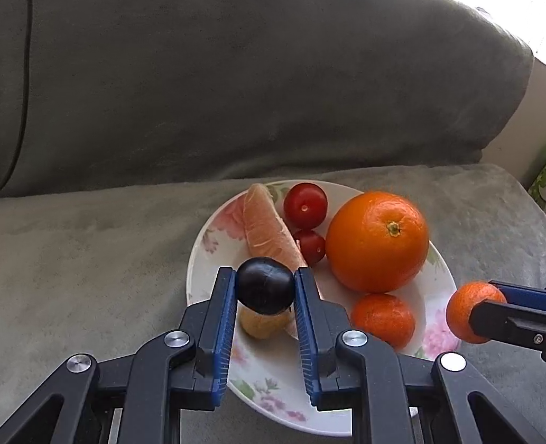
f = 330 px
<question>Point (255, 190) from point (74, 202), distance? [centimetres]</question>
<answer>14.3 cm</answer>
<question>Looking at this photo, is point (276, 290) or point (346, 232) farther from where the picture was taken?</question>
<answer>Point (346, 232)</answer>
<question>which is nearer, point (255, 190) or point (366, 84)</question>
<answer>Point (255, 190)</answer>
